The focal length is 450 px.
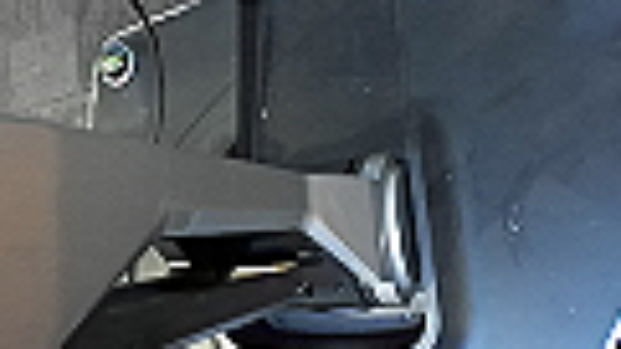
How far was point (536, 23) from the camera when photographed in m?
0.401

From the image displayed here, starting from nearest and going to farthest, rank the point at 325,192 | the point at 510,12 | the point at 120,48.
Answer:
the point at 325,192 < the point at 510,12 < the point at 120,48

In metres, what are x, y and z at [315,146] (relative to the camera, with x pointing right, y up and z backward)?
(0.006, 0.031, -0.498)

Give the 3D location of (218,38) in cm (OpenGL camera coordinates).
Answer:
(-11.1, 16.4, -55.1)

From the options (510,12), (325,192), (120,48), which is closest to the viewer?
(325,192)

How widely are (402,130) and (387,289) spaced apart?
17.5 centimetres

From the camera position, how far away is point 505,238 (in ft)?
1.227

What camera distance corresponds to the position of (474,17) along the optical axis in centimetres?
42.6

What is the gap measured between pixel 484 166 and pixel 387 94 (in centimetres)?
13.5

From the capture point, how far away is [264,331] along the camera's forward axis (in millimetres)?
441

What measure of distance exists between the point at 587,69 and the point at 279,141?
12.27 inches

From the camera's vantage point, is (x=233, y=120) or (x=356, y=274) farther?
(x=233, y=120)

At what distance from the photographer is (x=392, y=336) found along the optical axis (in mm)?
389

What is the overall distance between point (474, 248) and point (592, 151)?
125 mm

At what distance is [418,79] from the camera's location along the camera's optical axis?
0.437 metres

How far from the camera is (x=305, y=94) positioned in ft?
1.713

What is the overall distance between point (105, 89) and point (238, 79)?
0.671 ft

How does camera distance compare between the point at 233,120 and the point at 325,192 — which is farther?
the point at 233,120

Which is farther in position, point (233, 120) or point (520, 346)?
point (233, 120)

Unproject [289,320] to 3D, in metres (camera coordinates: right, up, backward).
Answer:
(-0.020, -0.145, -0.440)

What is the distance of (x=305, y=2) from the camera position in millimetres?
561

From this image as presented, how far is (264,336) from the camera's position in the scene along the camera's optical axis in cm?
43.6

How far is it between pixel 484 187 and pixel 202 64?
0.358 m
